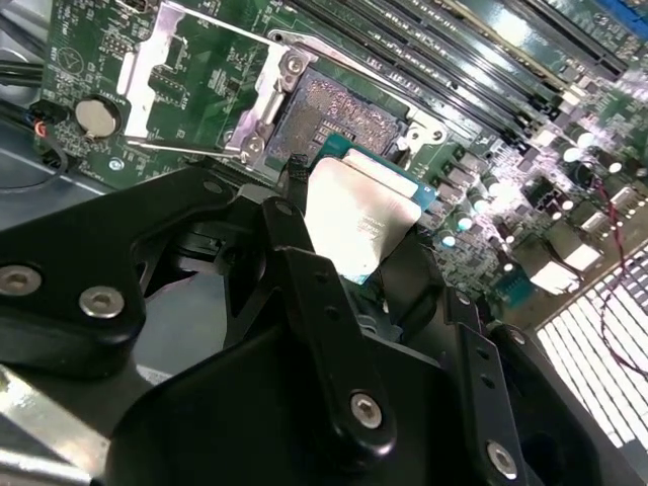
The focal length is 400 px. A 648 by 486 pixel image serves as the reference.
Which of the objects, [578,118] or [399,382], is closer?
[399,382]

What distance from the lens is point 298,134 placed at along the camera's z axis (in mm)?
212

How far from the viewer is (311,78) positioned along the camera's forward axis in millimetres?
194

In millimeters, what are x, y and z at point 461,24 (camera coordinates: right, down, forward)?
(63, -98, 180)

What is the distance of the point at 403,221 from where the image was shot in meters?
0.149

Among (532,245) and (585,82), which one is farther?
(532,245)

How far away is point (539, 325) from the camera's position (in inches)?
9.69

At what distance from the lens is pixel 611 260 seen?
220mm

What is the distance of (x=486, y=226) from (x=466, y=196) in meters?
0.026

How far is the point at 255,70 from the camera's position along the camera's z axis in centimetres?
19.7

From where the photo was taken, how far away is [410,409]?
0.074 m

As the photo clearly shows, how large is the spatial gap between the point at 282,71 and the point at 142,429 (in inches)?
6.90

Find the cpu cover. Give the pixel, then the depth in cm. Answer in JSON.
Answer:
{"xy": [141, 86], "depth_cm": 15.7}

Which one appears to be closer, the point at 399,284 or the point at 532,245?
the point at 399,284

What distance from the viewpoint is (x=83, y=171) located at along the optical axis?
0.230 meters

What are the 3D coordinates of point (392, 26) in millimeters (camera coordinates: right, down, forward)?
(32, -97, 181)

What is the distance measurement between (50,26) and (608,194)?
0.941 ft

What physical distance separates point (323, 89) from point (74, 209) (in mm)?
149
